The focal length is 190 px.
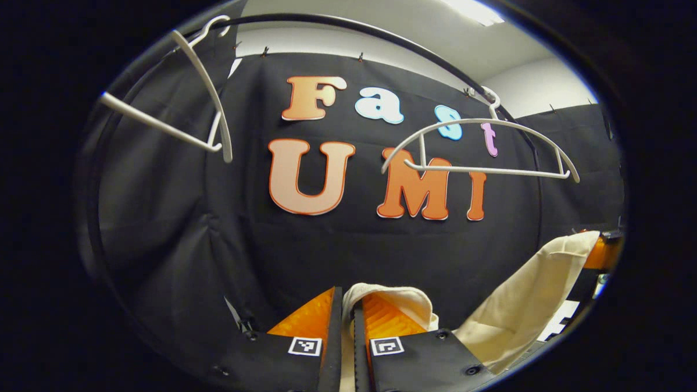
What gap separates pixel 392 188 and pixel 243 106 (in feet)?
2.62

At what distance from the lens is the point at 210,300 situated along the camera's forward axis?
45.1 centimetres

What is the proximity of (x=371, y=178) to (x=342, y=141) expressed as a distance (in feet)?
0.70

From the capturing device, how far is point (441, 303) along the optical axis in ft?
2.39

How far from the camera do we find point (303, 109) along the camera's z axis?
71.9cm

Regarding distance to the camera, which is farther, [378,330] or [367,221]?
[367,221]

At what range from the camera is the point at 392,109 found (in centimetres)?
79.3

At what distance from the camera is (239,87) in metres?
0.66

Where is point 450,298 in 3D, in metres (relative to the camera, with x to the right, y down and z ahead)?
(0.547, 0.613, 0.735)

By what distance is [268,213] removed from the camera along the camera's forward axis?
2.204 ft

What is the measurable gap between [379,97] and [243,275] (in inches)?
44.18

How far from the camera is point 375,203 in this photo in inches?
29.00

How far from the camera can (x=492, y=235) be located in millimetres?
786

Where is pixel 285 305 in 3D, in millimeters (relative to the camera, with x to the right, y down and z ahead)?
(-282, 553, 662)

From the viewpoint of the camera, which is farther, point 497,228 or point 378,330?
point 497,228

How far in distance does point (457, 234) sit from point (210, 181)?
3.705ft
